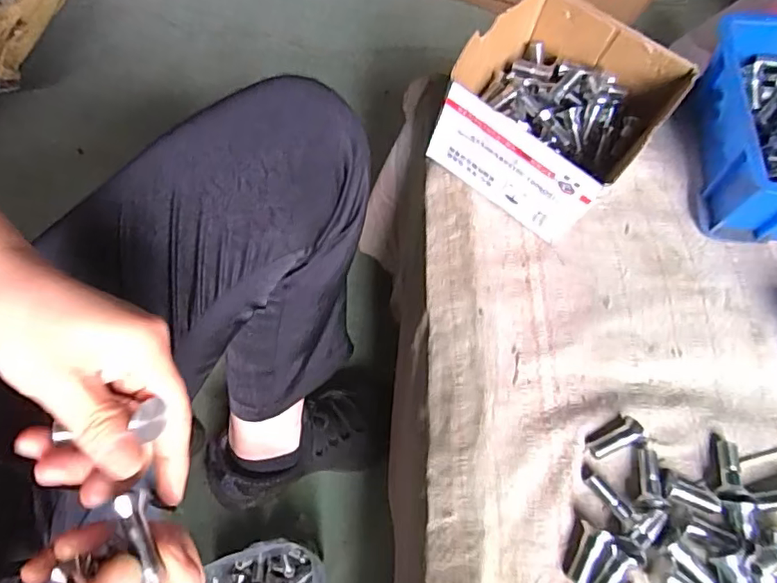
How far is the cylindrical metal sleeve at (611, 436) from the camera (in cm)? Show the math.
Edges: (585, 448), (640, 424)
True size ≈ 3.9 cm
Size in the image = √((640 − 585)² + (448 − 424)²) = 60 px
Focal length ≈ 540 px
Distance = focal length × true size ÷ size in the image = 540 × 3.9 ÷ 60 = 35.1 cm
